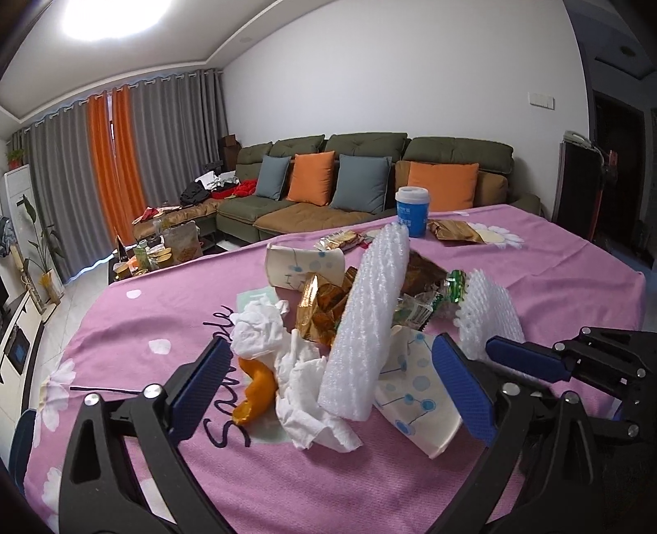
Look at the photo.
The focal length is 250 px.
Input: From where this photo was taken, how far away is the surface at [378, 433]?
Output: From the lens, the surface at [378, 433] is about 134mm away.
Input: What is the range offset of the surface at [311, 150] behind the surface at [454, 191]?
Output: Measured from the camera, the surface at [311, 150] sits behind the surface at [454, 191] by 792mm.
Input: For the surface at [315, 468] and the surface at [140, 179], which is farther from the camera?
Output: From the camera's viewpoint, the farther of the surface at [315, 468] and the surface at [140, 179] is the surface at [140, 179].
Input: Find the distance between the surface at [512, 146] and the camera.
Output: From the viewpoint of this photo, the surface at [512, 146] is 1093mm away.
